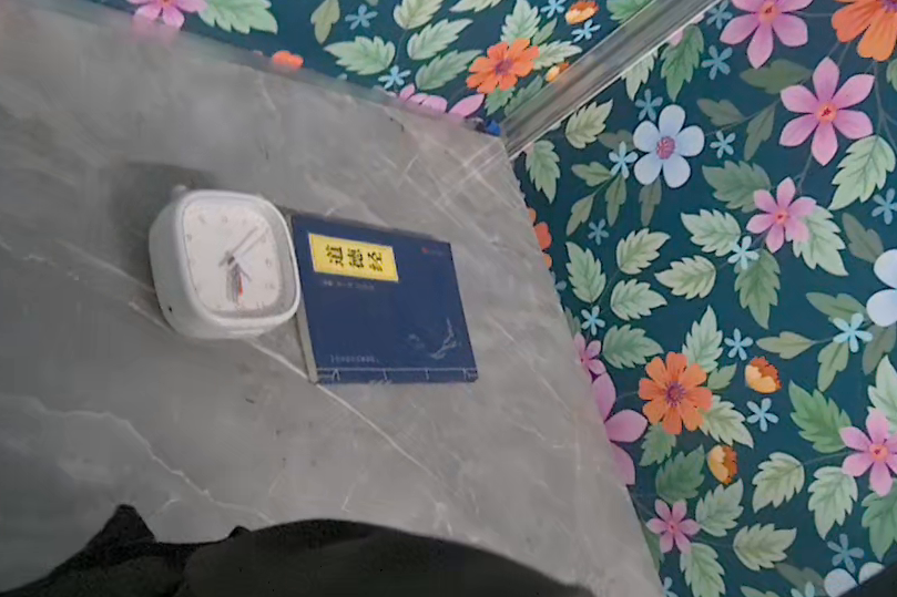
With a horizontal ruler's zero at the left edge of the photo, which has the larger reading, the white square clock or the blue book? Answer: the blue book
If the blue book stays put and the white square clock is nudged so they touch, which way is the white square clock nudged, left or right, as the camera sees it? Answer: right
